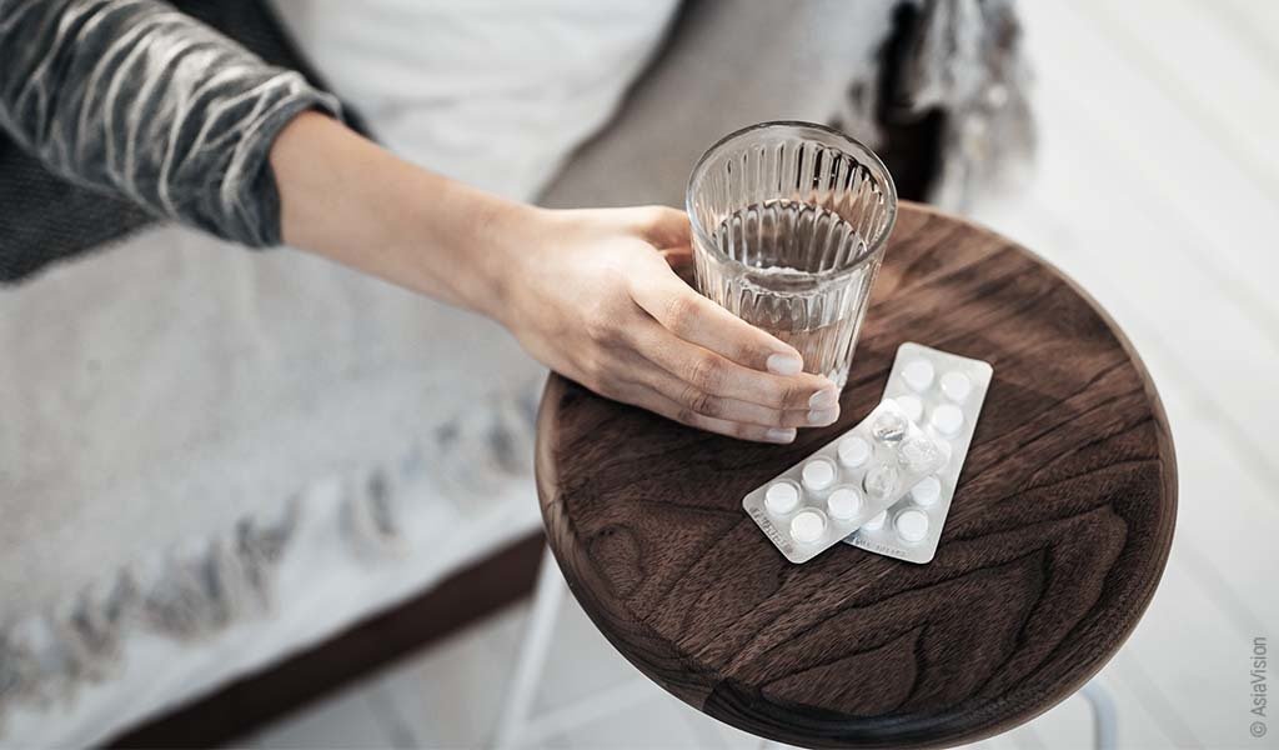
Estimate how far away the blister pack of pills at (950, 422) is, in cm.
57.4
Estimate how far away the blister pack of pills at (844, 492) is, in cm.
55.5
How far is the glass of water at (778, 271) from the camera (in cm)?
56.7
